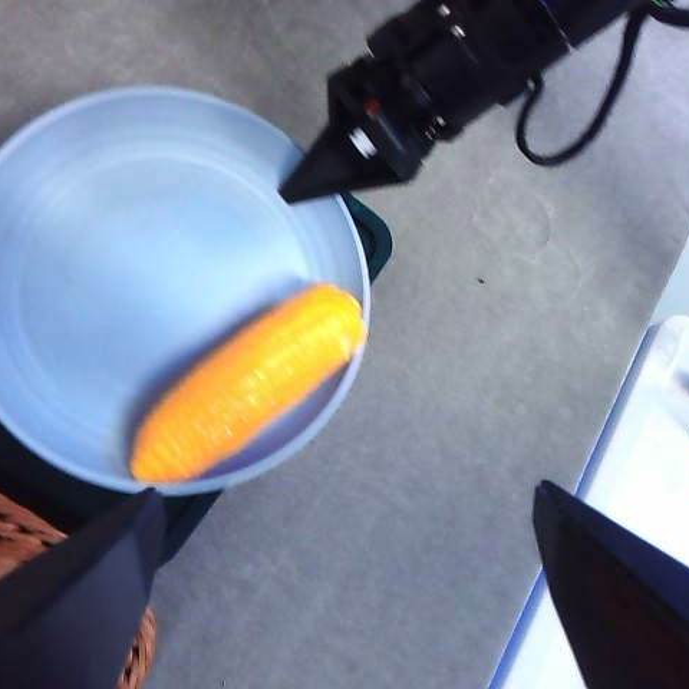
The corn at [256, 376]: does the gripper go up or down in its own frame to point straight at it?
down
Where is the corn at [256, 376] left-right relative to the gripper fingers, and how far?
2.0 in to the left
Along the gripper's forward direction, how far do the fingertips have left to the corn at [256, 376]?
8.0 in
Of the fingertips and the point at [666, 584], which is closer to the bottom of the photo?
the point at [666, 584]
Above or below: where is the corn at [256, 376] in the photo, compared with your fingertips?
above
